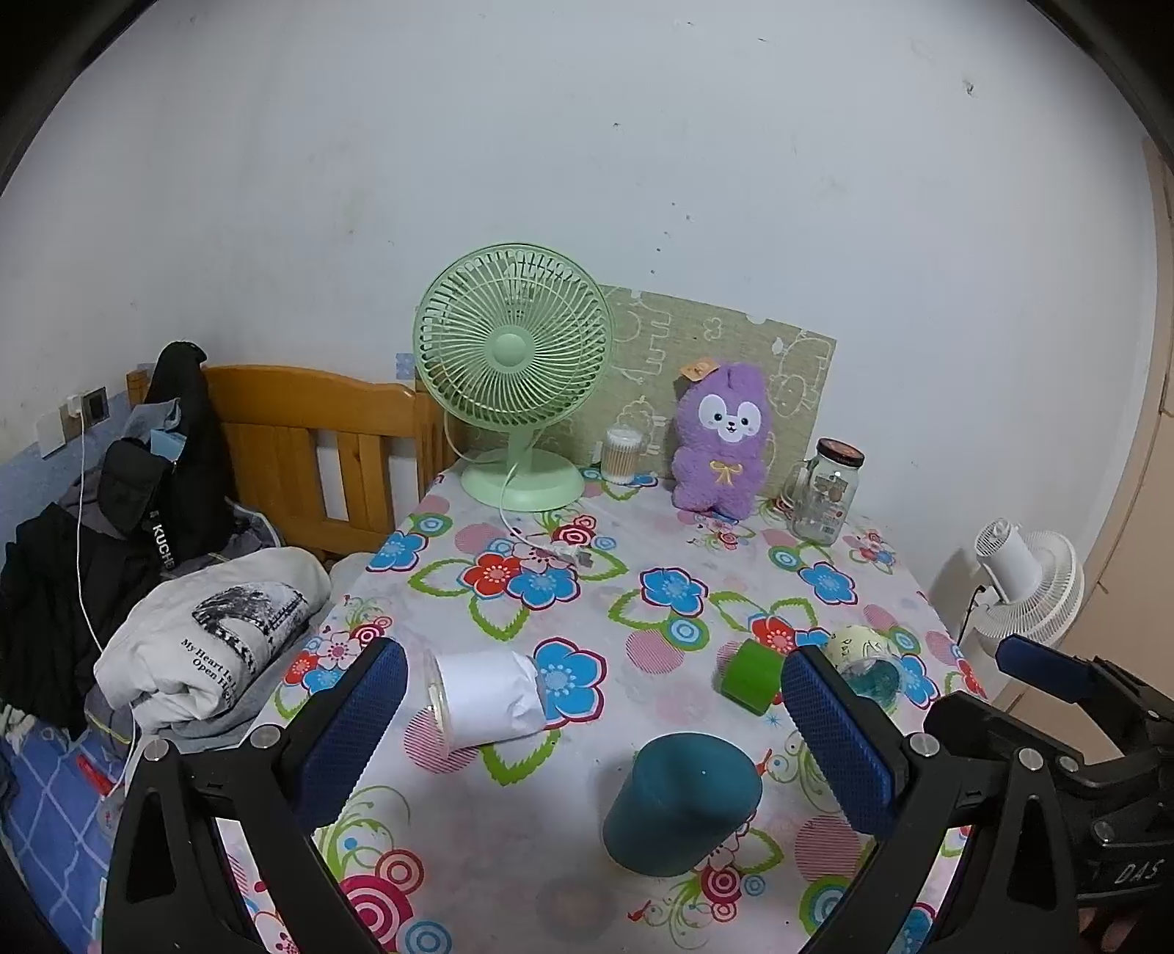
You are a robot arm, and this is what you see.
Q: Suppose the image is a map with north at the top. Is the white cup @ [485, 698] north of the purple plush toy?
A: No.
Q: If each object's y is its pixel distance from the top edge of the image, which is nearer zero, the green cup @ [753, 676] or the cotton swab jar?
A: The cotton swab jar.
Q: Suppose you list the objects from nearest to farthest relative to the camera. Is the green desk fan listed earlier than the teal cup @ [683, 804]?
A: No.
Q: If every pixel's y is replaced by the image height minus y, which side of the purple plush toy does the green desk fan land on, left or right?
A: Left.
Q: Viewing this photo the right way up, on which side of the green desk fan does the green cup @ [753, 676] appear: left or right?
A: Right.
